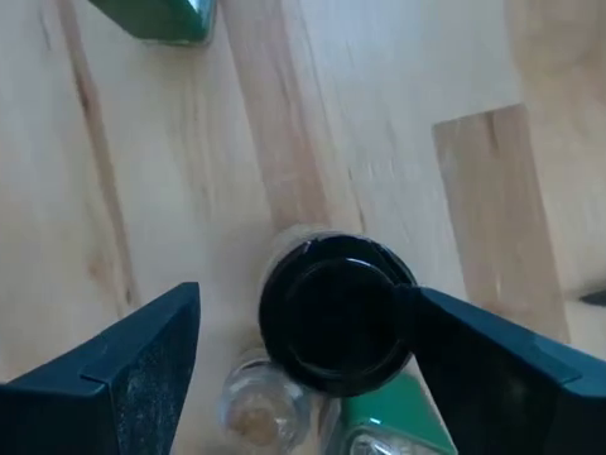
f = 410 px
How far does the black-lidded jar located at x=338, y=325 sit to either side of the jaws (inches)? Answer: Right 0.4in
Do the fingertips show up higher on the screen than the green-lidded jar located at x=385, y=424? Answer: Yes
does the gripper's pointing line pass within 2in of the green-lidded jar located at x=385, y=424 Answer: No
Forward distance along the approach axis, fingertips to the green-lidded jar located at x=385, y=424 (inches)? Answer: ~0.6in
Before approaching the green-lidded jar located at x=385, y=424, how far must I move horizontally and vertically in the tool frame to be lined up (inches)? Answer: Right 1.3in, down 2.4in
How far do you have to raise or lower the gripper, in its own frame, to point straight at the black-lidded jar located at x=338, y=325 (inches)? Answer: Down 0.3in
